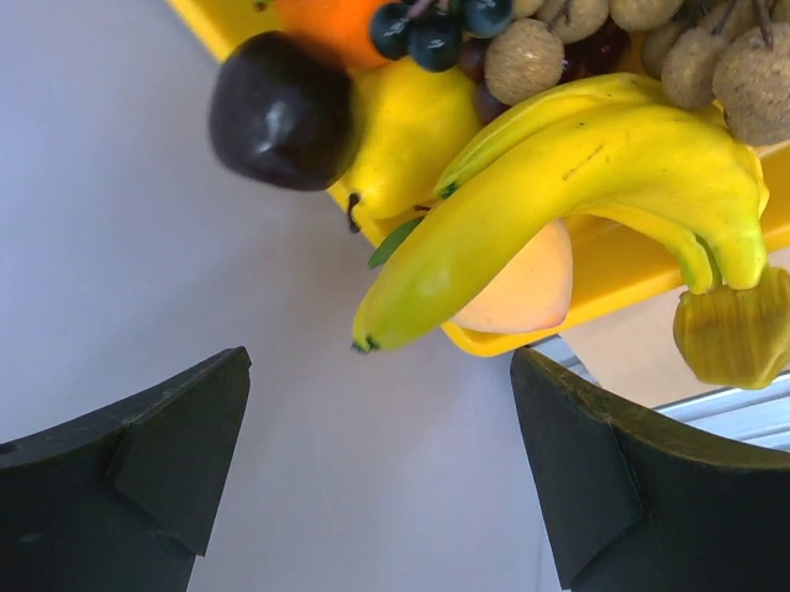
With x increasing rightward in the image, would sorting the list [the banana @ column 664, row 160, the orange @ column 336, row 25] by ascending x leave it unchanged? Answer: no
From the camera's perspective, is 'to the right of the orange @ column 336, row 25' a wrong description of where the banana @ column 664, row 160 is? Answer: no
